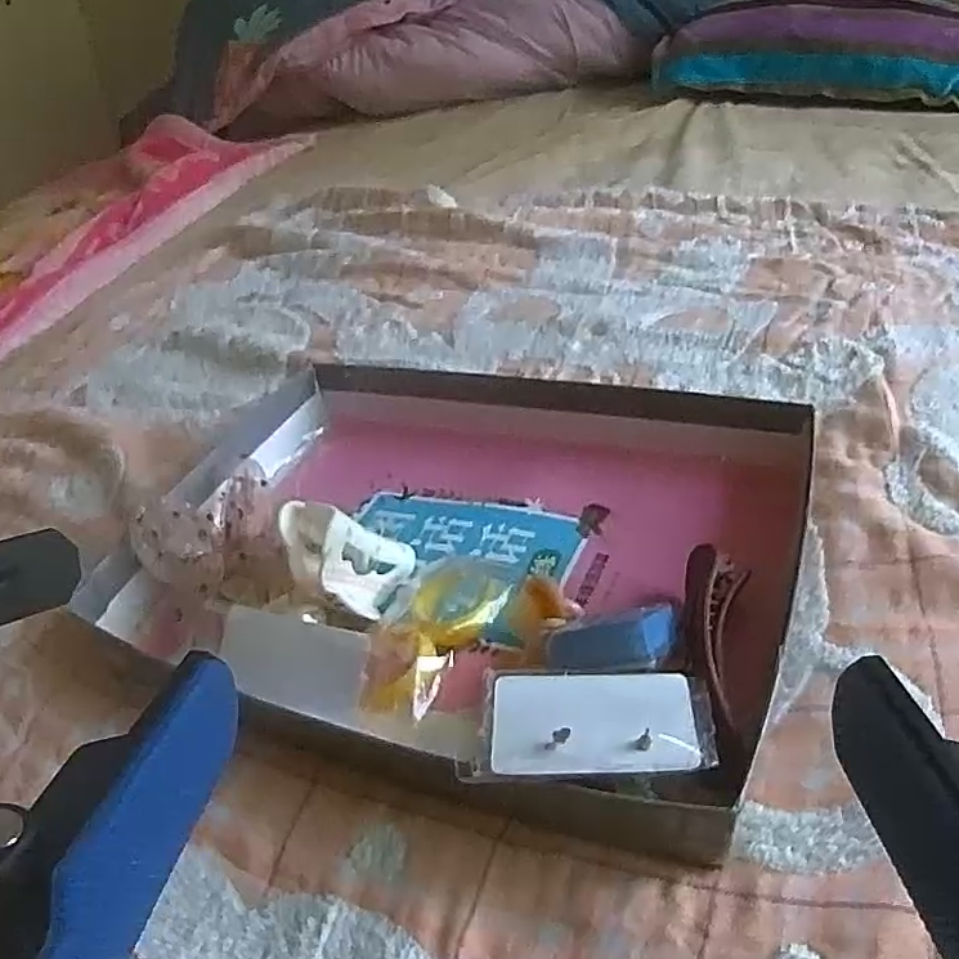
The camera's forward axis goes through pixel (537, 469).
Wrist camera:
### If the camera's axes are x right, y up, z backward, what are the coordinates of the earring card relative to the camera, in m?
[0.018, -0.084, -0.233]

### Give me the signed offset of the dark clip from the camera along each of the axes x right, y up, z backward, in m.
[0.069, -0.059, -0.293]

